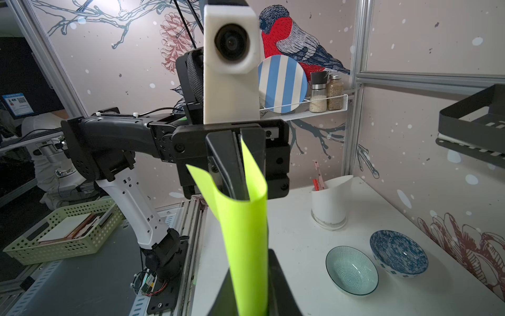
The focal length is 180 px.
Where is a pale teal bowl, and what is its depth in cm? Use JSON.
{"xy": [351, 270], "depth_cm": 45.4}
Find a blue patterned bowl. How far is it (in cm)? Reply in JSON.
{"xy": [400, 256], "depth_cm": 48.0}
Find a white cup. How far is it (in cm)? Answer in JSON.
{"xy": [330, 199], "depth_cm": 53.9}
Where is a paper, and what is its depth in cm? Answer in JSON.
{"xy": [253, 268], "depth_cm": 5.5}
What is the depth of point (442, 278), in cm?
43.7
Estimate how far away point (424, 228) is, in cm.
55.8
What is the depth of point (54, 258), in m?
0.632
